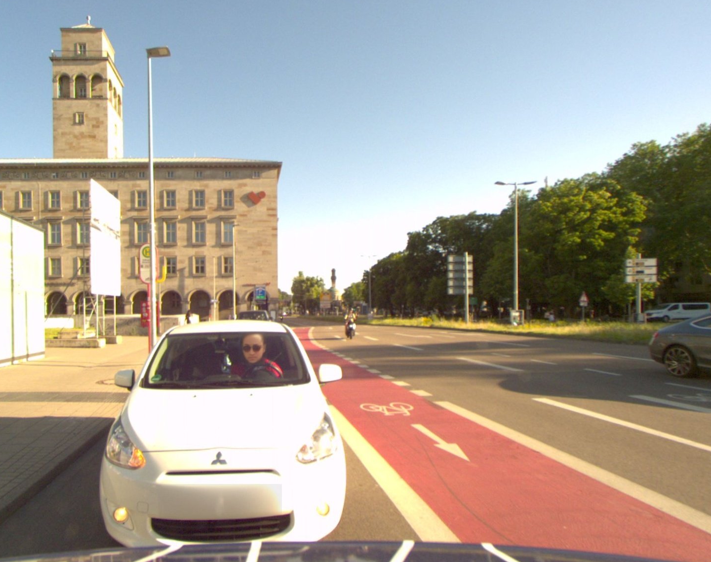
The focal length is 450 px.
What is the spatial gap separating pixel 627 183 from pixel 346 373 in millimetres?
74316

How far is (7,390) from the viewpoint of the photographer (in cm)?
762

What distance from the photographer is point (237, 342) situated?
407 centimetres

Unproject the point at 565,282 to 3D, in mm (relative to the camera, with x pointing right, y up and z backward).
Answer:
(22557, -447, -57625)

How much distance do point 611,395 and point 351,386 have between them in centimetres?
463

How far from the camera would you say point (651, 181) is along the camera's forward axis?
73378 millimetres

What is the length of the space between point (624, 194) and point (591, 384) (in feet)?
197

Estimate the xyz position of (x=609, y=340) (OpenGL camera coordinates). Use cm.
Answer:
(902, -231, -1911)

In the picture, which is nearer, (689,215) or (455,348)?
(455,348)

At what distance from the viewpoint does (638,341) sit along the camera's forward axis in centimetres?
1118

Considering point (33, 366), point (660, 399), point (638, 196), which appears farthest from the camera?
point (638, 196)

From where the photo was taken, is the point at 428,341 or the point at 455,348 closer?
the point at 455,348

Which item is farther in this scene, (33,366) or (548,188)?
(548,188)

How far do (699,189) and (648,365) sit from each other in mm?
63074

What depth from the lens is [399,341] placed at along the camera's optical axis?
2224 centimetres

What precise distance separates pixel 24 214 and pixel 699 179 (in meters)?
85.3

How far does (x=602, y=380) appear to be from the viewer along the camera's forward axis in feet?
35.5

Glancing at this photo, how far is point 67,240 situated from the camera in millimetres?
49468

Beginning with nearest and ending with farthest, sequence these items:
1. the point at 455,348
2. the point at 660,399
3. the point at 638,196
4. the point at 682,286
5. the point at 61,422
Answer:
the point at 61,422 → the point at 660,399 → the point at 455,348 → the point at 638,196 → the point at 682,286

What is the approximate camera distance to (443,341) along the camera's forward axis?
858 inches

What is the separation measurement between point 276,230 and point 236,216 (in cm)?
524

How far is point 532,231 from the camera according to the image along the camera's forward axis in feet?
196

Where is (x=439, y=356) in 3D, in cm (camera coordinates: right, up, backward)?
(255, -255, -1580)
